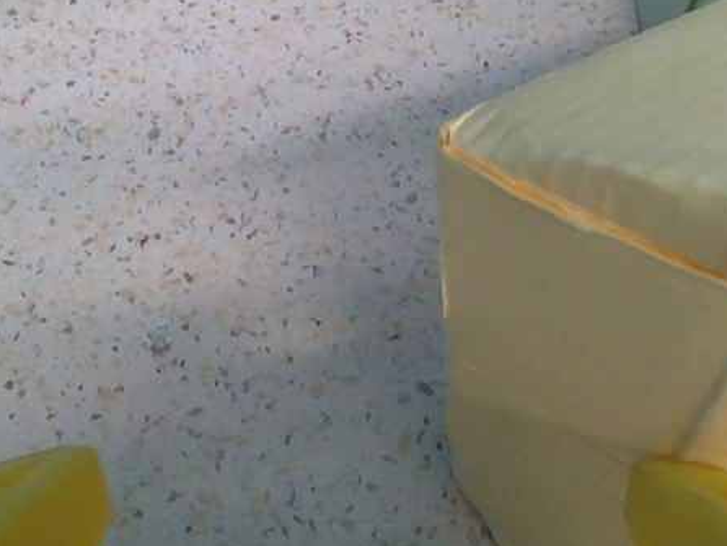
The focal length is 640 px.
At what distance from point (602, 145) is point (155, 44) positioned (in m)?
0.188

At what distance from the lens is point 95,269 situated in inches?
7.16

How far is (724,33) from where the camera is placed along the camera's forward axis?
3.79 inches

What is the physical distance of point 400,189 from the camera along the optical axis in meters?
0.192

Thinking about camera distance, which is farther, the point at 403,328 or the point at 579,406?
the point at 403,328

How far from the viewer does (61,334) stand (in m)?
0.173

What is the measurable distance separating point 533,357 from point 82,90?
182 mm

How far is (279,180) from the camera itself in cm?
19.4

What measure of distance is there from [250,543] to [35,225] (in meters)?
0.113

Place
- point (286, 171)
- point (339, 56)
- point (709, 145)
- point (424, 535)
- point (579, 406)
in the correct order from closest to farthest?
point (709, 145) < point (579, 406) < point (424, 535) < point (286, 171) < point (339, 56)

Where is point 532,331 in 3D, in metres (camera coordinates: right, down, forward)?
(0.025, 0.009, 0.096)

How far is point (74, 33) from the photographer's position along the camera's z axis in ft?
0.731

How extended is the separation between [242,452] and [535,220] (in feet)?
0.348

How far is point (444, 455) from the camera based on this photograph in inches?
6.23

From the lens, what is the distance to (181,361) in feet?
0.556

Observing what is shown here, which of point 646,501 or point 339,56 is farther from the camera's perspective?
point 339,56

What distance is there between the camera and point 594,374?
90 mm

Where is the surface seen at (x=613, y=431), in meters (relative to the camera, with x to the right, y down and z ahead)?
(0.036, 0.023, 0.092)

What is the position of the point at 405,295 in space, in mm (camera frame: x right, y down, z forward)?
(12, 6, 177)

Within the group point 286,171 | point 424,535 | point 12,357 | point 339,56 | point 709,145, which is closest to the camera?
point 709,145

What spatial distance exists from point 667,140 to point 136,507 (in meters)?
0.141

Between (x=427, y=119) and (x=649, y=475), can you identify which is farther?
(x=427, y=119)
